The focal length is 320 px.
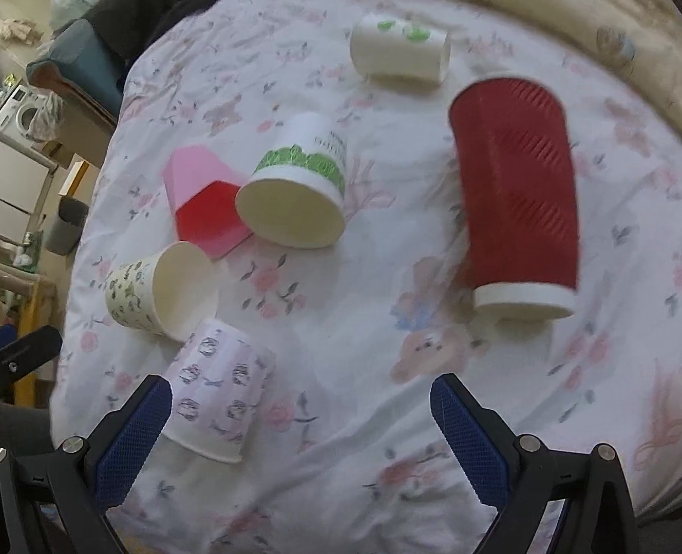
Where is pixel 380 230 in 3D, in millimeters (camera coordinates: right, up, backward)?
(27, 31, -213)

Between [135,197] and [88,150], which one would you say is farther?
[88,150]

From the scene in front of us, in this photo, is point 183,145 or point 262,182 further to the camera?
point 183,145

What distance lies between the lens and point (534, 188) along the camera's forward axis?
13.3 cm

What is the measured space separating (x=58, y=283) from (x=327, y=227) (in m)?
1.668

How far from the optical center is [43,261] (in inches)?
49.41

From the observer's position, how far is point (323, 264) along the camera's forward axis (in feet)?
0.712

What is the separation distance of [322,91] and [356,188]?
0.134m

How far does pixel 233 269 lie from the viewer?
236 millimetres

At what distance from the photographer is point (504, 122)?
14.1 centimetres

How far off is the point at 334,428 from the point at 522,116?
0.207m

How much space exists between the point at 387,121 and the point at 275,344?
20.1 centimetres

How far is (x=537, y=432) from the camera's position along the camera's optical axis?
13.4 centimetres

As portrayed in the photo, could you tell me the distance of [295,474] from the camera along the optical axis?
159 mm

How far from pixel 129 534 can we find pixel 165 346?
190 mm

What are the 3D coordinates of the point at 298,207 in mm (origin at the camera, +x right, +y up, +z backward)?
(-25, 42, -185)

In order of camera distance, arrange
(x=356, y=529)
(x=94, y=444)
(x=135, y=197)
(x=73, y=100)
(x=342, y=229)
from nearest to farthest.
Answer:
(x=94, y=444), (x=356, y=529), (x=342, y=229), (x=135, y=197), (x=73, y=100)

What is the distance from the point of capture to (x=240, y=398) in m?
0.155

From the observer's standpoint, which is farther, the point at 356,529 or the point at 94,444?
the point at 356,529

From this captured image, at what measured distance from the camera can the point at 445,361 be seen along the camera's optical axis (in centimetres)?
16.7

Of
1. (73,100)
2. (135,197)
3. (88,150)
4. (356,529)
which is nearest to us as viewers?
(356,529)

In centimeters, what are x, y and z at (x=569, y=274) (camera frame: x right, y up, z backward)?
(11.2, 0.2, -12.4)

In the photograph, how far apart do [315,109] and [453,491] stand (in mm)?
318
